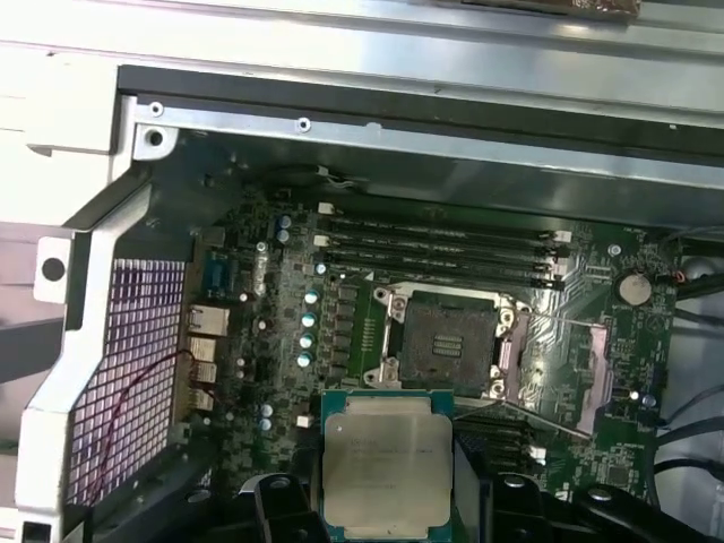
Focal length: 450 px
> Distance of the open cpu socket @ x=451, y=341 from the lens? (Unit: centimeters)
29.3 cm.
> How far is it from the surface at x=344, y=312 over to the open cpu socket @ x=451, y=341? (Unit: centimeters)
7.3 cm.
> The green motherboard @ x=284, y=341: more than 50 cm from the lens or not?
No.
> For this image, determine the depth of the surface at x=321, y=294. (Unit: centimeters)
29.9 cm.
